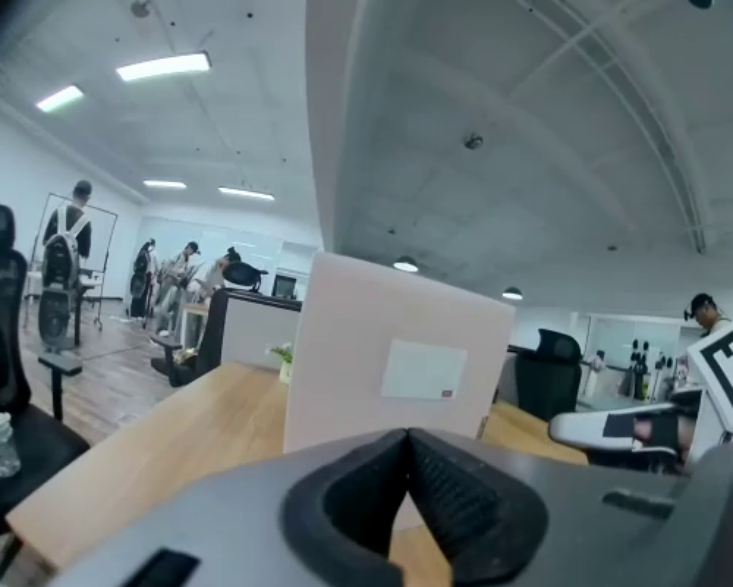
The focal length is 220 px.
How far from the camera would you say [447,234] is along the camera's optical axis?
15.801 feet

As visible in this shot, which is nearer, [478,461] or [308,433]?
[478,461]

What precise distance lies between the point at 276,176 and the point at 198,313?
356.4 centimetres

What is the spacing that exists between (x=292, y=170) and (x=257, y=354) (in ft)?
14.618

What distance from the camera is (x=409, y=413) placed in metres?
0.200

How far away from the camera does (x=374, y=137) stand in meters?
2.946

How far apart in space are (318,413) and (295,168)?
4877 mm

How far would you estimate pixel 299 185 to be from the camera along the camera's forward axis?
451.2 centimetres

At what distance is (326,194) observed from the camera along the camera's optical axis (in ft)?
7.593

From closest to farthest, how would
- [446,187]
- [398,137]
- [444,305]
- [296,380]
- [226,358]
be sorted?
[296,380]
[444,305]
[226,358]
[398,137]
[446,187]

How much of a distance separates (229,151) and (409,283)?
17.303ft

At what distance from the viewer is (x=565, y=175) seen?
7.464 feet

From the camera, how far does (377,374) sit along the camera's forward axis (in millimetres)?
194

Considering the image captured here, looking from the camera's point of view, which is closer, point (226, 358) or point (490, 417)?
point (490, 417)

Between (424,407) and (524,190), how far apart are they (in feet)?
13.500

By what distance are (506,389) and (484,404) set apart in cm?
99.7

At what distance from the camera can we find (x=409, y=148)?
301.2 cm

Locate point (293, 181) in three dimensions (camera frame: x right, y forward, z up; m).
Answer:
(-1.544, 4.428, 2.336)

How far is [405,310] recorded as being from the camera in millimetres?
200

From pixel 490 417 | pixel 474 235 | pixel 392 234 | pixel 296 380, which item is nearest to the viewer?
pixel 296 380

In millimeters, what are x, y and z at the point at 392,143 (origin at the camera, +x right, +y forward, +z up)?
(307, 2979, 2230)

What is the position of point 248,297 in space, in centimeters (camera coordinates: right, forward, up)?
(-44.4, 80.7, -0.7)

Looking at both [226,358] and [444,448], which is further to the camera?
[226,358]
